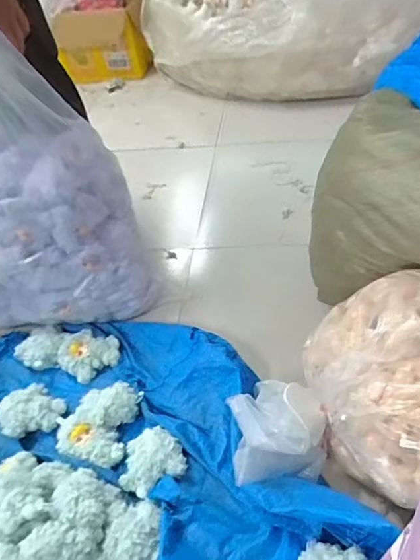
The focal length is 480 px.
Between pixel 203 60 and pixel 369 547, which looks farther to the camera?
pixel 203 60

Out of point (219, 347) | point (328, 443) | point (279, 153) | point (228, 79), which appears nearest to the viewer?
point (328, 443)

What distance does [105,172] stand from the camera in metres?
1.13

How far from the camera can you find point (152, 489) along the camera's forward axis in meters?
0.85

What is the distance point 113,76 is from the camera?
2.25 meters

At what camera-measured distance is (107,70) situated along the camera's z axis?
7.256 ft

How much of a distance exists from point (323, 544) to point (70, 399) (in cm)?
61.2

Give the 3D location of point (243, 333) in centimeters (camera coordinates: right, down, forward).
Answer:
(8.4, 13.3, 116.8)

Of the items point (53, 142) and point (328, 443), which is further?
point (53, 142)

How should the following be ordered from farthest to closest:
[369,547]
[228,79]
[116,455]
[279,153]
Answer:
1. [228,79]
2. [279,153]
3. [116,455]
4. [369,547]

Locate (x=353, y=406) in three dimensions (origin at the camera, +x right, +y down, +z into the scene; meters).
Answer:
(0.222, 0.196, 0.712)

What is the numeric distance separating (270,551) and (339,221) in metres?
0.63

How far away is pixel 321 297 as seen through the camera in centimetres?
114.2

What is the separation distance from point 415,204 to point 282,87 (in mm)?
1164

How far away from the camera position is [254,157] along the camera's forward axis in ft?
5.28

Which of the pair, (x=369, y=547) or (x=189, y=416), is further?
(x=189, y=416)

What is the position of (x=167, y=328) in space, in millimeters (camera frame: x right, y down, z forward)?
(-96, 117, 1131)

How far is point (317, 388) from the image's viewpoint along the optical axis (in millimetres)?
808

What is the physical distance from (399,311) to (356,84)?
4.363ft

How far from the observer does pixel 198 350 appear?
1028mm

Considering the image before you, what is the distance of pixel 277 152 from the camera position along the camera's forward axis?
1.63 m

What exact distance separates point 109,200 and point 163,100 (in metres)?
0.98

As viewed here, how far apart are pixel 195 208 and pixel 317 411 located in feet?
3.25
